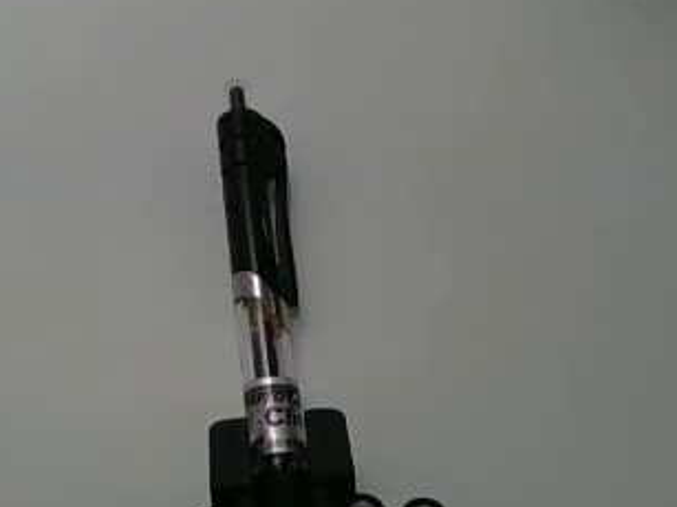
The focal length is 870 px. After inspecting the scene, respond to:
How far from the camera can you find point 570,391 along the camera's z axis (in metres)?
0.19

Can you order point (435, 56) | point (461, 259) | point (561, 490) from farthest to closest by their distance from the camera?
point (435, 56)
point (461, 259)
point (561, 490)

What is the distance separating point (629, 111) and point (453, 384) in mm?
83

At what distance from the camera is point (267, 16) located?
23.0cm

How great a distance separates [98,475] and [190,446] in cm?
2.0

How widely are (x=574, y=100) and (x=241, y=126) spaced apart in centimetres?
8.4

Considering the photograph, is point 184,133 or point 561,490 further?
point 184,133

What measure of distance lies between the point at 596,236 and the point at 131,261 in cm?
10.6

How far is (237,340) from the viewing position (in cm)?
19.4

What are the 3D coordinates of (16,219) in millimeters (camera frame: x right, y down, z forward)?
(-78, -8, 204)

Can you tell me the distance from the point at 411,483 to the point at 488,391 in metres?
0.03

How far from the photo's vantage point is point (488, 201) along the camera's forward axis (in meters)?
0.21

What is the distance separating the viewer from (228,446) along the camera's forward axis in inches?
6.71

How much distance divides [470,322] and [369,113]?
5.8 centimetres

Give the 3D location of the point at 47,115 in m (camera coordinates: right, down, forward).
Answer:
(-0.075, -0.035, 0.217)

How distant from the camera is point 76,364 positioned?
0.19m

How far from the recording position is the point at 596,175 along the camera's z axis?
0.21 metres

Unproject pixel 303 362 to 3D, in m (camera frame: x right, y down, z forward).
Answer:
(-0.008, 0.023, 0.190)

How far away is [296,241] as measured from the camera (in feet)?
0.66

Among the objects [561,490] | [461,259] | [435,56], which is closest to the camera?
[561,490]

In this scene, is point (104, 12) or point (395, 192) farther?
point (104, 12)

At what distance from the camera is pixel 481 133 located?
214 mm

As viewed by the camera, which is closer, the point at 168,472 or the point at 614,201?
the point at 168,472
